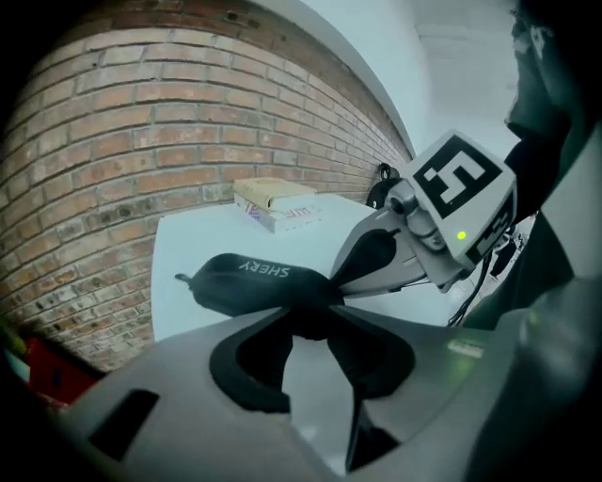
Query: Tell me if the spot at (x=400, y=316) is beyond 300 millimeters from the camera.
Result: no
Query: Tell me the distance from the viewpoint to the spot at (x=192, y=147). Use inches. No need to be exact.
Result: roughly 11 inches
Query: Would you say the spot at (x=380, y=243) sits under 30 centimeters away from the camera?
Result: yes
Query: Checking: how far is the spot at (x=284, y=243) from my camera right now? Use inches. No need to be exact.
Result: roughly 11 inches
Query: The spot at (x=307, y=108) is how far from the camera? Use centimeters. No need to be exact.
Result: roughly 45 centimeters
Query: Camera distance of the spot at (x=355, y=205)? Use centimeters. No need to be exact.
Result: roughly 64 centimeters
